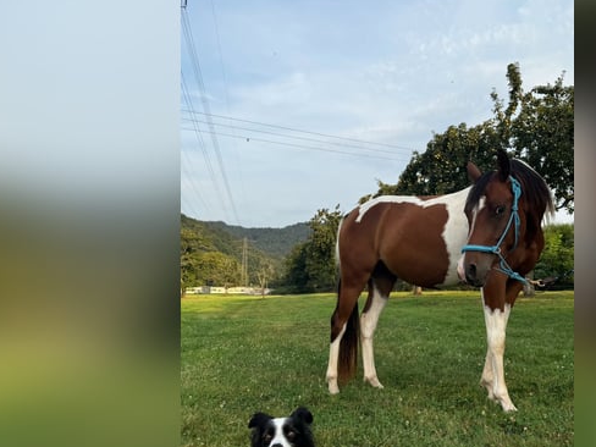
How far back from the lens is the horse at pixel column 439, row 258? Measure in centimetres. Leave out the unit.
384
